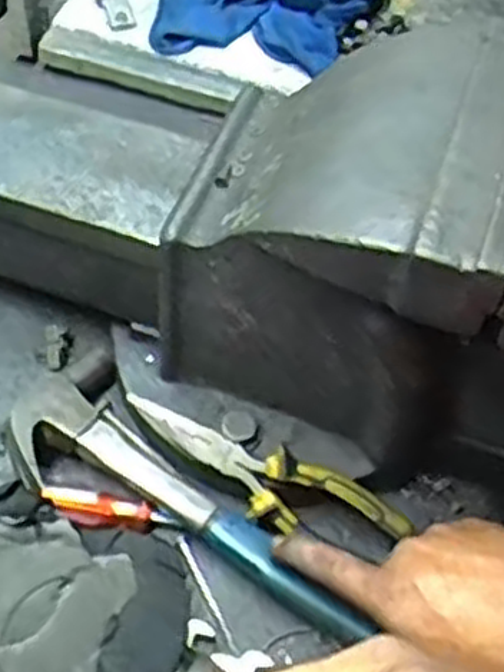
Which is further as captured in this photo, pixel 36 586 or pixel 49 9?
pixel 49 9

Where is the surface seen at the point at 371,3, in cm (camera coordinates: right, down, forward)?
(11.6, -32.4, 91.8)

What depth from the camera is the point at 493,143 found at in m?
0.498

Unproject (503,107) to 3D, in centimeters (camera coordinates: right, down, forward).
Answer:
(13.5, -12.4, 52.0)

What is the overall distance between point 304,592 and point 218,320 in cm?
17.6

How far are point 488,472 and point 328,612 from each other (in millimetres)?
157

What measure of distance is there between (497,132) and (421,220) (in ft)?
0.245

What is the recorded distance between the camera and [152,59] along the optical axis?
0.898 meters

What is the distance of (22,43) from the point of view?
2.994ft

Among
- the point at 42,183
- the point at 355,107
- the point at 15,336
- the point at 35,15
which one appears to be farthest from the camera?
the point at 35,15

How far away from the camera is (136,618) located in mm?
552

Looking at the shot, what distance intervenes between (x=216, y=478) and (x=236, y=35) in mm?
476

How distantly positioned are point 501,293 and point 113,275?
0.287 metres

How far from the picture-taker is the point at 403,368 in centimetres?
57.2

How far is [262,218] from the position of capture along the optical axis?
0.518m

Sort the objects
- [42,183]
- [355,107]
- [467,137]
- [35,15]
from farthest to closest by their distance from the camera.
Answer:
[35,15]
[42,183]
[355,107]
[467,137]

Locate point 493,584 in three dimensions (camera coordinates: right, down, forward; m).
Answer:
(0.125, 0.128, 0.517)

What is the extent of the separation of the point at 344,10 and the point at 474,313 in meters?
0.531

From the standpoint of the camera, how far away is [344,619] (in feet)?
1.946

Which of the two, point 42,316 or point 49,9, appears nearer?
point 42,316

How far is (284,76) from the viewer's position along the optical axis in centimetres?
88.5

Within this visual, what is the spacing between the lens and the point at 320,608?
1.976ft

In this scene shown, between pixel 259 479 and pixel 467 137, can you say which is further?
pixel 259 479
